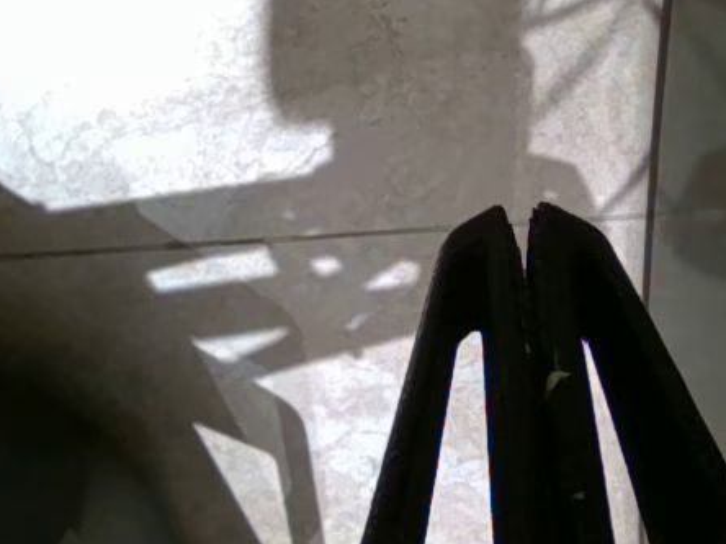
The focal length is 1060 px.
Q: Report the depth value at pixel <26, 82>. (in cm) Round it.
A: 51
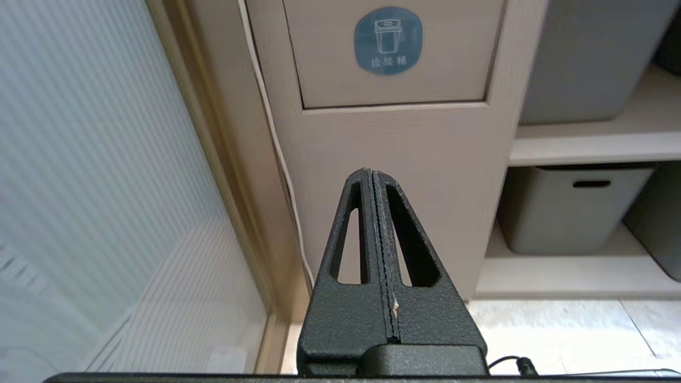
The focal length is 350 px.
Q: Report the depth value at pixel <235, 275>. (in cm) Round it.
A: 64
